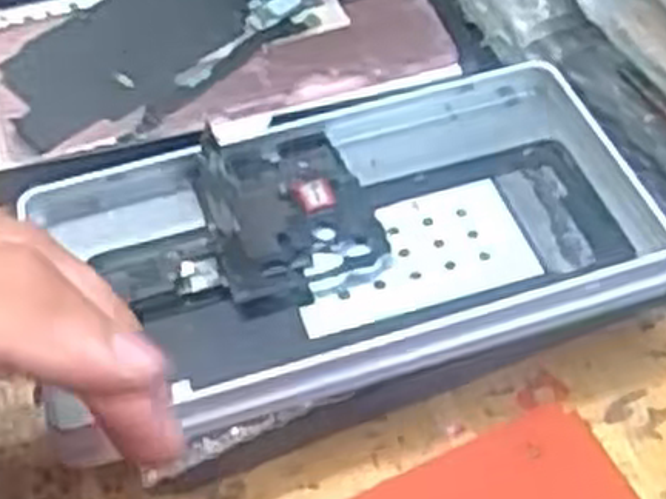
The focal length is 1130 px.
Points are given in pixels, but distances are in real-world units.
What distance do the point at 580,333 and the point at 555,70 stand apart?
9.0cm

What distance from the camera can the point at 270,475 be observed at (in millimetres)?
328

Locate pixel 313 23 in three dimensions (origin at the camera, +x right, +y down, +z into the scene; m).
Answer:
(-0.007, -0.083, 0.415)

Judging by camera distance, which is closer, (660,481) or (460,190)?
(660,481)

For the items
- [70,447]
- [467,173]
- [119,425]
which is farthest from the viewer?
[467,173]

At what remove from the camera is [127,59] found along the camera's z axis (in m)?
0.407

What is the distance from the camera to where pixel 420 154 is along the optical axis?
0.369 metres

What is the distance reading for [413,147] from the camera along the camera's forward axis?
0.372 m

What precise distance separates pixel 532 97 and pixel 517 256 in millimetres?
74

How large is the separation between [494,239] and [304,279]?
0.193 feet

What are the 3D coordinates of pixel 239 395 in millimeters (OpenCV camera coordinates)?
(-25, 39, 300)

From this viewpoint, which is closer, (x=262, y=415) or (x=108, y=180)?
(x=262, y=415)

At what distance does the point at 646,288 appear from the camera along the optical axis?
31.4 cm

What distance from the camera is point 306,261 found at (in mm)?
335

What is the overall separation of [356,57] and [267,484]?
0.525 feet

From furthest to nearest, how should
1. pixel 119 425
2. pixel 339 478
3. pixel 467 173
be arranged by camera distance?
1. pixel 467 173
2. pixel 339 478
3. pixel 119 425

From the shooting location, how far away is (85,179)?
36.3 centimetres

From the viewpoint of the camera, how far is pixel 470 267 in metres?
0.335

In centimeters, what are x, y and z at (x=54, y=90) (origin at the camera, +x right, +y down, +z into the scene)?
(-9.7, -5.6, 40.1)

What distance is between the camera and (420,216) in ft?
1.141

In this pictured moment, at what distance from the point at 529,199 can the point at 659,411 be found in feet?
0.249

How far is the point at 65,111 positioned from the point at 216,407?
14.3 centimetres

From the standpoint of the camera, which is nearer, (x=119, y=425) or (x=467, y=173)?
(x=119, y=425)
